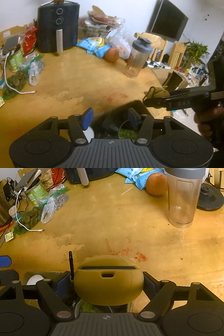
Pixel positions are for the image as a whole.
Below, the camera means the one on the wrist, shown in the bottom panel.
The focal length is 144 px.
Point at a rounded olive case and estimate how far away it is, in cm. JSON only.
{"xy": [108, 278], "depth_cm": 11.3}
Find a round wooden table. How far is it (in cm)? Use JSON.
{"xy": [108, 221], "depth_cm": 42.4}
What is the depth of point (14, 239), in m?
0.516
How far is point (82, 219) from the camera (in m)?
0.463
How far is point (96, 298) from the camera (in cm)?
11.5
